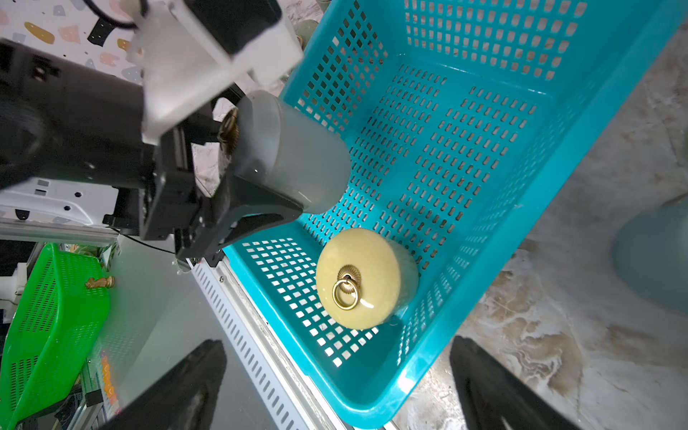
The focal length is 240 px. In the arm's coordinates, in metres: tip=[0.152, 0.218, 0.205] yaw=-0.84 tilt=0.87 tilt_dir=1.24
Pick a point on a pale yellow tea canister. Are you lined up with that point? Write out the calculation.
Pale yellow tea canister: at (364, 278)
Going straight down, the gripper lands at: (417, 315)
Gap right in the image ≈ -0.031 m
Gap up in the image ≈ 0.027 m
Image right, in the arm's axes = (cos(yaw), sin(yaw)) = (cos(-0.84), sin(-0.84)) = (0.667, -0.745)
Image up, in the arm's axes = (-sin(yaw), cos(yaw)) = (0.745, 0.667)
Move = gap right × image right + gap up × image up = -0.031 × (0.667, -0.745) + 0.027 × (0.745, 0.667) = (-0.001, 0.041) m
Goal = tip + move = (0.152, 0.218) + (-0.001, 0.041) = (0.151, 0.259) m
Distance to move = √((-0.001)² + 0.041²) = 0.041 m
Lined up (within 0.02 m)? 0.041 ≥ 0.02, so no
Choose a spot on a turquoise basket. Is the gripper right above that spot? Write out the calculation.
Turquoise basket: at (532, 208)
Going straight down, the gripper lands at: (417, 315)
Gap right in the image ≈ 0.082 m
Gap up in the image ≈ 0.065 m
Image right, in the arm's axes = (cos(yaw), sin(yaw)) = (cos(-0.84), sin(-0.84)) = (0.667, -0.745)
Image up, in the arm's axes = (-sin(yaw), cos(yaw)) = (0.745, 0.667)
Move = gap right × image right + gap up × image up = 0.082 × (0.667, -0.745) + 0.065 × (0.745, 0.667) = (0.103, -0.018) m
Goal = tip + move = (0.152, 0.218) + (0.103, -0.018) = (0.255, 0.200) m
Distance to move = √(0.103² + (-0.018)²) = 0.105 m
Lined up (within 0.02 m)? 0.105 ≥ 0.02, so no
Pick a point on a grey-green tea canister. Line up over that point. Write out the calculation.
Grey-green tea canister: at (297, 156)
Going straight down, the gripper lands at: (417, 315)
Gap right in the image ≈ -0.050 m
Gap up in the image ≈ 0.104 m
Image right, in the arm's axes = (cos(yaw), sin(yaw)) = (cos(-0.84), sin(-0.84)) = (0.667, -0.745)
Image up, in the arm's axes = (-sin(yaw), cos(yaw)) = (0.745, 0.667)
Move = gap right × image right + gap up × image up = -0.050 × (0.667, -0.745) + 0.104 × (0.745, 0.667) = (0.044, 0.107) m
Goal = tip + move = (0.152, 0.218) + (0.044, 0.107) = (0.196, 0.325) m
Distance to move = √(0.044² + 0.107²) = 0.116 m
Lined up before the move (within 0.02 m)? 0.116 ≥ 0.02, so no
